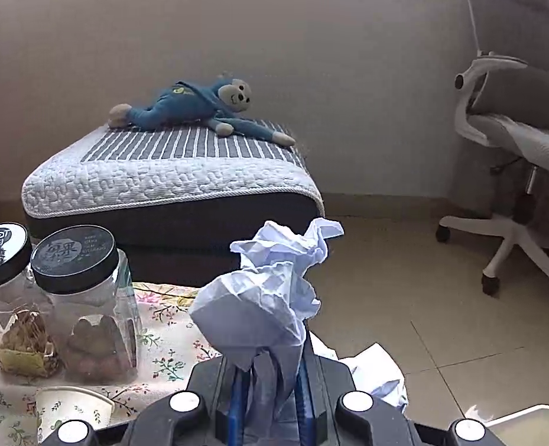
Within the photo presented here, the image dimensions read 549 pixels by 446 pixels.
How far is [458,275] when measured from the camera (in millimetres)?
1059

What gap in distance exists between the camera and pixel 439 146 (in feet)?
4.292

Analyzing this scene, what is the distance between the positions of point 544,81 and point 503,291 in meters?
0.757

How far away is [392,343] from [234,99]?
0.704 m

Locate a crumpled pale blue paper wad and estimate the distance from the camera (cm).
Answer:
(263, 313), 8.2 cm

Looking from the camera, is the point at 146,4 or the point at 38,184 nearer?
the point at 38,184

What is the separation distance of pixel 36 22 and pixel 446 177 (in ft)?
5.364

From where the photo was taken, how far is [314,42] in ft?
3.553

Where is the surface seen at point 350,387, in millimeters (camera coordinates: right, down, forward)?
(19, 40, 82)

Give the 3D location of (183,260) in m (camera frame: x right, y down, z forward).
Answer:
(-0.166, 0.067, 0.650)

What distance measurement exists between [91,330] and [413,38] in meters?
1.278

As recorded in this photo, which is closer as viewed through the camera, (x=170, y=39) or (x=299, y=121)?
(x=170, y=39)

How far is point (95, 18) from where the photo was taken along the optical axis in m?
0.931

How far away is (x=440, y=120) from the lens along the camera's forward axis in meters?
1.256

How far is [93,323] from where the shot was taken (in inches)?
12.51

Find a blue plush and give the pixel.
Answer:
[192,105]

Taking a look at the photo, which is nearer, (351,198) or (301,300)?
(301,300)

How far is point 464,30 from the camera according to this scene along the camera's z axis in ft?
3.592

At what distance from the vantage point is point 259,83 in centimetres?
112.3
